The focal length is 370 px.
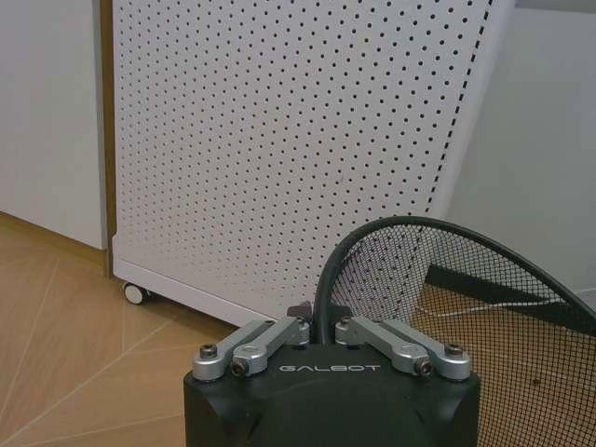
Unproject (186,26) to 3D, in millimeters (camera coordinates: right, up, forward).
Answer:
(-161, 286, 518)

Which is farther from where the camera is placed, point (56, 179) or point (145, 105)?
point (56, 179)

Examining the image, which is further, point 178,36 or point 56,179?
point 56,179

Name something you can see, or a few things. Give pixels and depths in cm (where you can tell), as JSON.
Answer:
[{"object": "black mesh bin", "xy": [447, 308]}, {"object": "white perforated appliance", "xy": [280, 140], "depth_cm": 51.2}]

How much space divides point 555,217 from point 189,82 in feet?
2.853

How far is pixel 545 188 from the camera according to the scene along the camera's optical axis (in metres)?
0.870

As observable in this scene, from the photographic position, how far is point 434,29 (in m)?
0.407

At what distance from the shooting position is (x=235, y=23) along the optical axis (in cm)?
49.0

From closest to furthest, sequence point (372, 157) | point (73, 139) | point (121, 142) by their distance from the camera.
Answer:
1. point (372, 157)
2. point (121, 142)
3. point (73, 139)

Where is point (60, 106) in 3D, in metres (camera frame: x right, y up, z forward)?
(-0.458, 0.232, 0.698)

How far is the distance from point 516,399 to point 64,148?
987 millimetres

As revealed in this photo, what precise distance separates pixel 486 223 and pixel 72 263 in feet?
3.335

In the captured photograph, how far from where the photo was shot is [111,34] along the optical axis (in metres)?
0.626

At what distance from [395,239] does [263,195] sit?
0.201 m

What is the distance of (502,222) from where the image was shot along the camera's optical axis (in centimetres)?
92.6

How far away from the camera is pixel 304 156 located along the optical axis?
0.508 metres

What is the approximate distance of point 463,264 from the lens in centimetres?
99.4

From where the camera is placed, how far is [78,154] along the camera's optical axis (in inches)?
28.15
